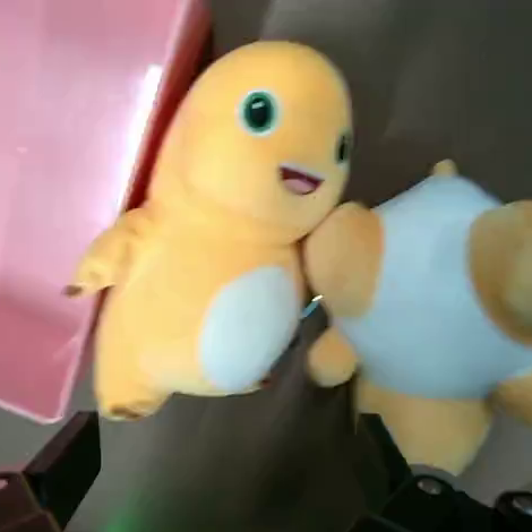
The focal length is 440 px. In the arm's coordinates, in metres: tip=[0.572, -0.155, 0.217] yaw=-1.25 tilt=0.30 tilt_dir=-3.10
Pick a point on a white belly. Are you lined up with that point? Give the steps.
White belly: at (250, 331)
Where the gripper would land: (258, 289)
Error right in the image ≈ -0.004 m
Error up in the image ≈ -0.025 m
Image right, in the arm's axes = (cos(yaw), sin(yaw)) = (cos(-1.25), sin(-1.25)) = (0.315, -0.949)
Image up, in the arm's axes = (-sin(yaw), cos(yaw)) = (0.949, 0.315)
Move = error right × image right + error up × image up = -0.004 × (0.315, -0.949) + (-0.025) × (0.949, 0.315) = (-0.025, -0.004) m
New position = tip + move = (0.572, -0.155) + (-0.025, -0.004) = (0.547, -0.159) m
Distance to move = √((-0.025)² + (-0.004)²) = 0.025 m
Lined up (within 0.02 m)? 0.025 ≥ 0.02, so no
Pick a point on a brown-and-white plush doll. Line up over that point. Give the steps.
Brown-and-white plush doll: at (445, 307)
Where the gripper would land: (258, 289)
Error right in the image ≈ 0.106 m
Error up in the image ≈ -0.008 m
Image right, in the arm's axes = (cos(yaw), sin(yaw)) = (cos(-1.25), sin(-1.25)) = (0.315, -0.949)
Image up, in the arm's axes = (-sin(yaw), cos(yaw)) = (0.949, 0.315)
Move = error right × image right + error up × image up = 0.106 × (0.315, -0.949) + (-0.008) × (0.949, 0.315) = (0.026, -0.103) m
New position = tip + move = (0.572, -0.155) + (0.026, -0.103) = (0.598, -0.258) m
Distance to move = √(0.026² + (-0.103)²) = 0.106 m
Lined up to begin with (within 0.02 m)? 0.106 ≥ 0.02, so no
